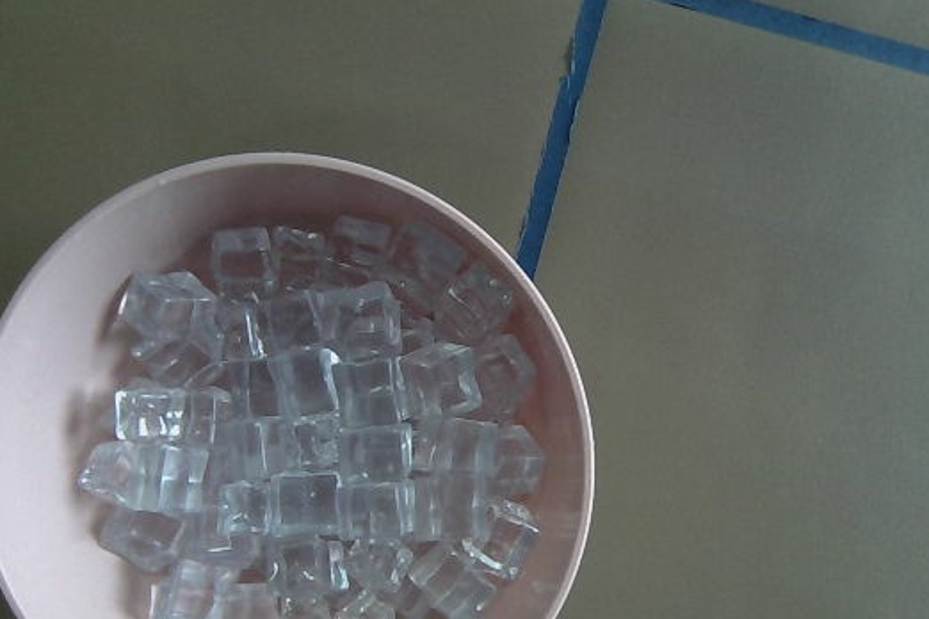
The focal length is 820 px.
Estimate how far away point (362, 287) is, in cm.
30.0
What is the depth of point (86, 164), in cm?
35.4
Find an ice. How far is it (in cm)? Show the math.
Location: (139, 536)
Edge pixels: (104, 526), (178, 551)
Span in pixels = √((178 − 104)² + (551 − 526)²) = 78 px
True span ≈ 2.9 cm
Distance from the camera = focal length × true span / span in pixels = 820 × 2.9 / 78 = 30.5 cm
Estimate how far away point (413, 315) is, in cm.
30.2
